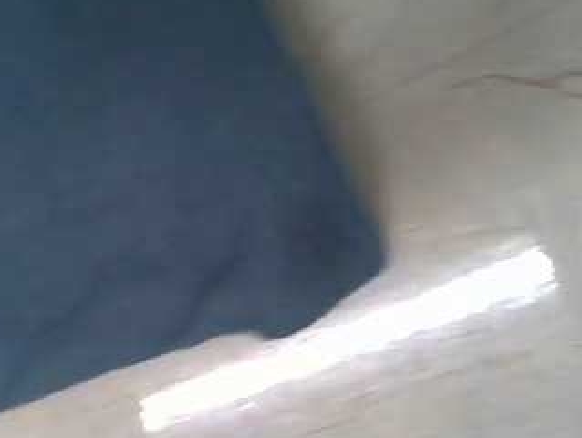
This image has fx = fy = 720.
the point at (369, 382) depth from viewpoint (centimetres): 14.4
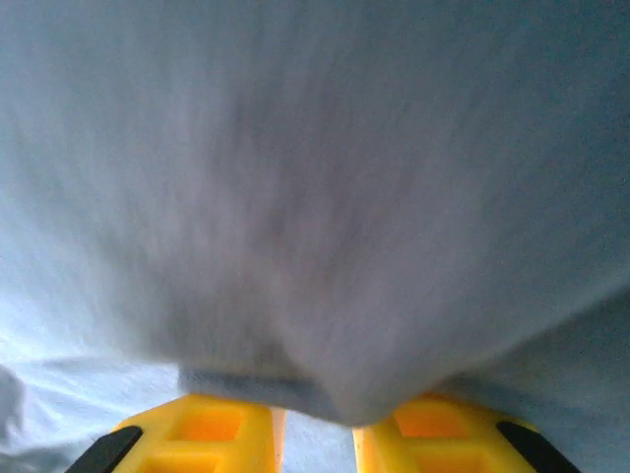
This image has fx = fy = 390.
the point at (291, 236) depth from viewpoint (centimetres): 7.6
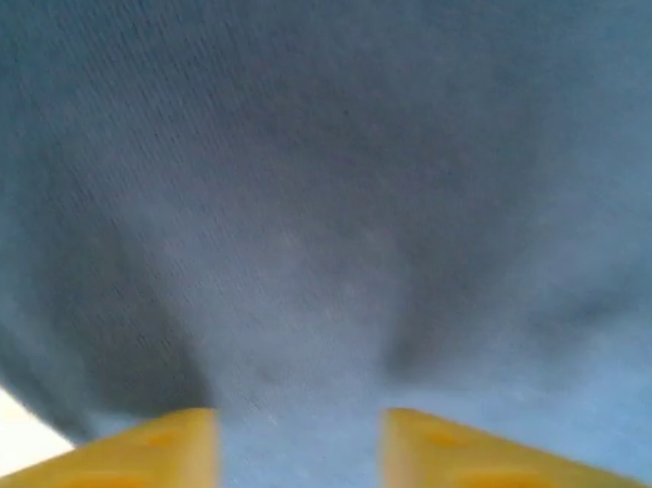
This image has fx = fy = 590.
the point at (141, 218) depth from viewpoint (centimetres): 7.3
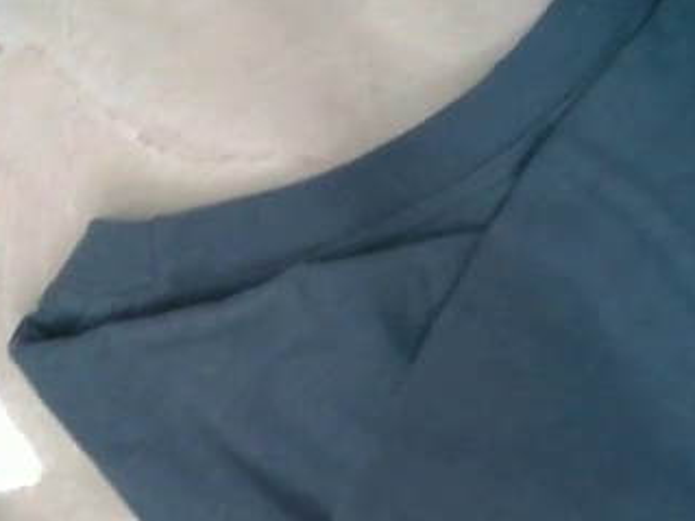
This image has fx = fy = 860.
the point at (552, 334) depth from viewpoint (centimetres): 23.6
